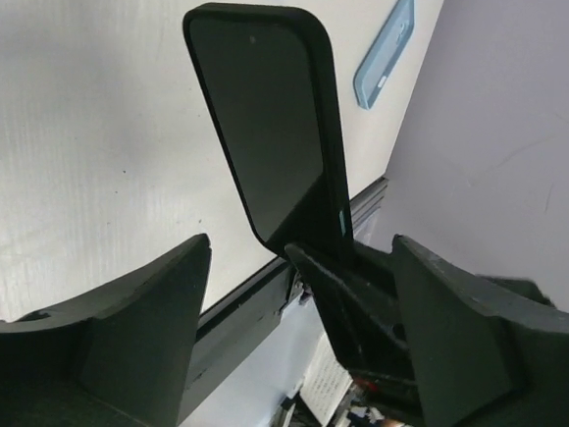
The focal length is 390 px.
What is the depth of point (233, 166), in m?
0.205
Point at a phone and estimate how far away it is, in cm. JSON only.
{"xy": [261, 59], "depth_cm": 14.4}
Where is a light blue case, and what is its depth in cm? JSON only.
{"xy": [382, 58], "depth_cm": 50.7}
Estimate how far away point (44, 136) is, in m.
0.187
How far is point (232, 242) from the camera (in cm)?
39.3
